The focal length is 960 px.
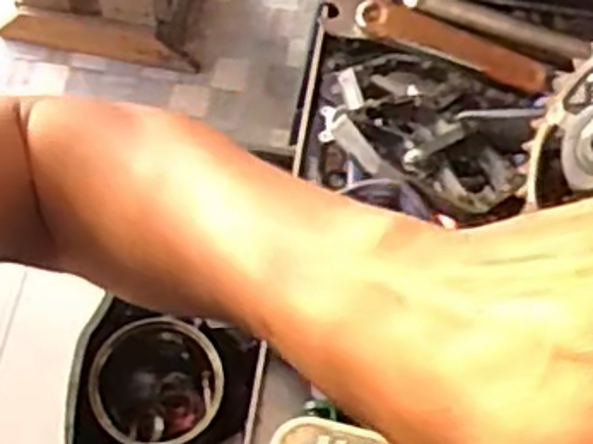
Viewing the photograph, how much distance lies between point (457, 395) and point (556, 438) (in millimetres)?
27

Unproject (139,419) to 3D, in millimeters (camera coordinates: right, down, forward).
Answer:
(-122, 152, 743)

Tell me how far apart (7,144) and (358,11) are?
439 millimetres

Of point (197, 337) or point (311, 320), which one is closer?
point (311, 320)

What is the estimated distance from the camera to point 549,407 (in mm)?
202

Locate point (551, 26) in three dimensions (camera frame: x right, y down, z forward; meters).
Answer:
(0.201, -0.155, 0.769)

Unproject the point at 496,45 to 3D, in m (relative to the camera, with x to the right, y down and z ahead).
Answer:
(0.155, -0.138, 0.751)

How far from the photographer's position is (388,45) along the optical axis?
2.489 ft

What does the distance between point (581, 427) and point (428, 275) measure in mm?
70

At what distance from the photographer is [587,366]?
0.199 metres

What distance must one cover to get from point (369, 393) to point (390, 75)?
0.509 metres

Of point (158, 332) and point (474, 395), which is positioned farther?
point (158, 332)

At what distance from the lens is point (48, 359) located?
1437 mm

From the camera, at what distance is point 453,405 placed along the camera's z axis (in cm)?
22.4

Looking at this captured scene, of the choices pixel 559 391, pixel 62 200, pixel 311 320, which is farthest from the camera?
pixel 62 200

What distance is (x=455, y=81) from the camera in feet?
2.447

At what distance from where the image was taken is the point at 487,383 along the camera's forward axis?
21.5cm

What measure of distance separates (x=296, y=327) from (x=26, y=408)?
125.1 centimetres

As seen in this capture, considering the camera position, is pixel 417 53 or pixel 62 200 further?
pixel 417 53

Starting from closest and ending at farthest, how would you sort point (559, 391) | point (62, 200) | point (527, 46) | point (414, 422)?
1. point (559, 391)
2. point (414, 422)
3. point (62, 200)
4. point (527, 46)

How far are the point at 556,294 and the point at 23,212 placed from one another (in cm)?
24.5

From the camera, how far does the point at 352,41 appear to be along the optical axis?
769 millimetres

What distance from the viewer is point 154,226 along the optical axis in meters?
0.342
